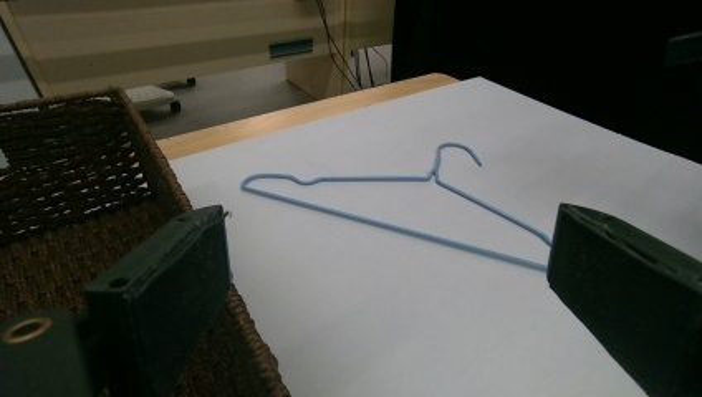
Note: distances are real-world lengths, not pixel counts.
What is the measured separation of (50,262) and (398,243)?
0.30m

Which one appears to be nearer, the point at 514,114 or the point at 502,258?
the point at 502,258

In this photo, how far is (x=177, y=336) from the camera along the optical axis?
7.1 cm

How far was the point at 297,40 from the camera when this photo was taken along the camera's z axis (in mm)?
1546

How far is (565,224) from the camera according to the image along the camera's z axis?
0.279ft

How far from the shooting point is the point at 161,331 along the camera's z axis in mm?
65

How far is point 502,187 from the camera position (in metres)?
0.42

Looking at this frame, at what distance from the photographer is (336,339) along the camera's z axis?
10.36 inches

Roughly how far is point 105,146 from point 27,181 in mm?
64

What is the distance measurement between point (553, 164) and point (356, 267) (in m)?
0.32

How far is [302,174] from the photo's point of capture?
1.391 feet

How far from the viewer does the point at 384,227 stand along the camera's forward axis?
360 millimetres

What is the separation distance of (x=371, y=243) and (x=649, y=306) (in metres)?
0.28

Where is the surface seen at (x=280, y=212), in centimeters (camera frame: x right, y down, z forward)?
(-7.3, 1.4, 37.0)

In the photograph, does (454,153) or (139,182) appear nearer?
(139,182)

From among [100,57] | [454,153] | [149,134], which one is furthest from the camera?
[100,57]

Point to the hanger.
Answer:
(389,205)

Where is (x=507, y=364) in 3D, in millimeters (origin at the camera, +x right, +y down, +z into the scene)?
(111, 119, 255)
